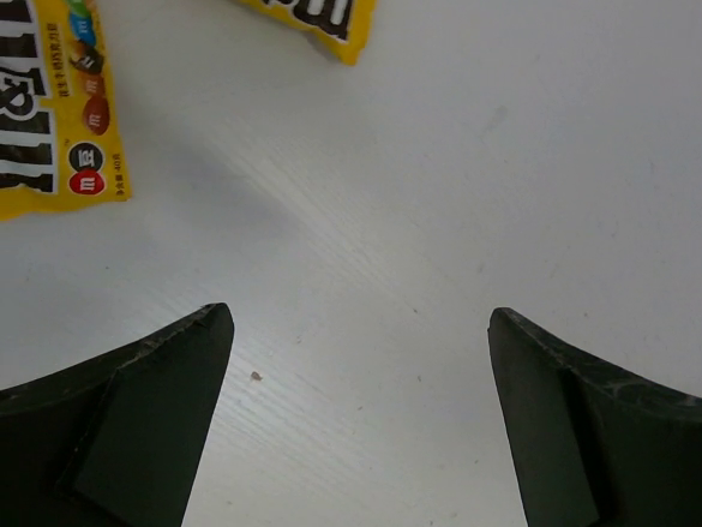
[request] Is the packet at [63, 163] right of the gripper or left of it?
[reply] Pretty sure it's left.
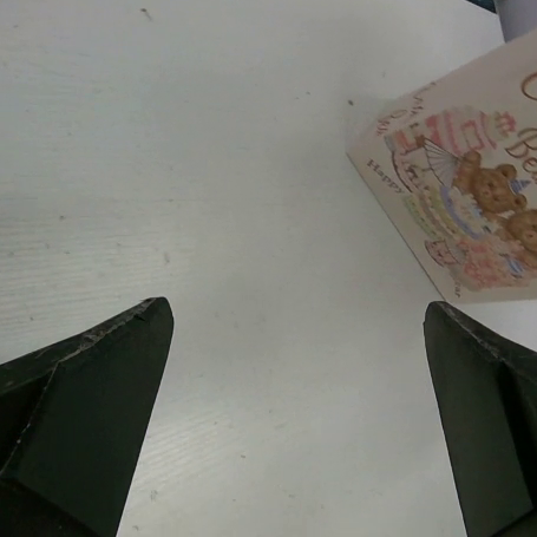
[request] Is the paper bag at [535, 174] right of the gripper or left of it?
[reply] Pretty sure it's right.
